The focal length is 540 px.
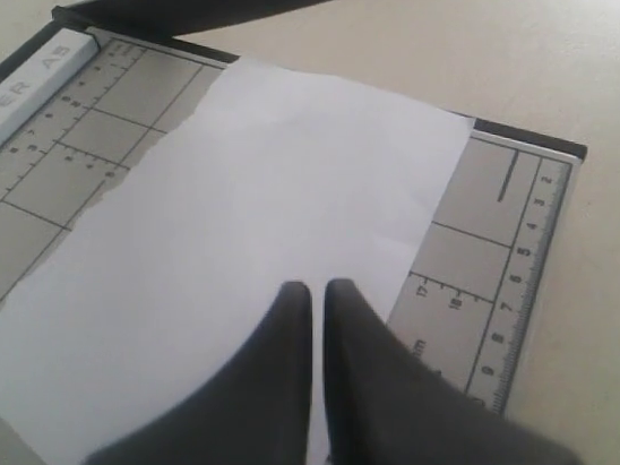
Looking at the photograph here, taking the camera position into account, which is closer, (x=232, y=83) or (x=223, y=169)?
(x=223, y=169)

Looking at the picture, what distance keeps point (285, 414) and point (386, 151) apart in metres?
0.14

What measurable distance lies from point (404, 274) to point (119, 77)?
0.492 ft

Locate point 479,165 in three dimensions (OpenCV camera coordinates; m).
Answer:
(0.059, -0.023, 0.189)

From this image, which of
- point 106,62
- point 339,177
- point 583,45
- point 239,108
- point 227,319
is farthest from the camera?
point 583,45

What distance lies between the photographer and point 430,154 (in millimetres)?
193

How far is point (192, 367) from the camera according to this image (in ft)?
0.53

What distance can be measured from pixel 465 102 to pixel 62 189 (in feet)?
0.59

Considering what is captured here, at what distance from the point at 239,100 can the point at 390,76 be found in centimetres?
8.9

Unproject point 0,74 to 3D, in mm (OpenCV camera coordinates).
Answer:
(-136, -70, 239)

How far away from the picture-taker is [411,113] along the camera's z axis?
0.20 meters

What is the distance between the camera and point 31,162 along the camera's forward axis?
209mm

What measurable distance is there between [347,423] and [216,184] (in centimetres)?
13.7

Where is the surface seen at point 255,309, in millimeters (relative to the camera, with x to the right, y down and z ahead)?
(-17, 23, 168)

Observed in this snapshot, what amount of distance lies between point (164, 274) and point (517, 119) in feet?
0.56

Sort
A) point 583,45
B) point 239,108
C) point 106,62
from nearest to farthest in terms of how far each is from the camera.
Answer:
point 239,108
point 106,62
point 583,45

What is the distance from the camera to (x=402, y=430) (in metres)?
0.06

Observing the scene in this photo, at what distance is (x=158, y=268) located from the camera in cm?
17.9

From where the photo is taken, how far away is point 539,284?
0.537 feet

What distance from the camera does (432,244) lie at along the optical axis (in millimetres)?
174

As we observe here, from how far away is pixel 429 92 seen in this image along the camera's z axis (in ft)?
0.85

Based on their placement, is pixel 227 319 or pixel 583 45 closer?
pixel 227 319

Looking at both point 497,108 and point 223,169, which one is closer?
point 223,169
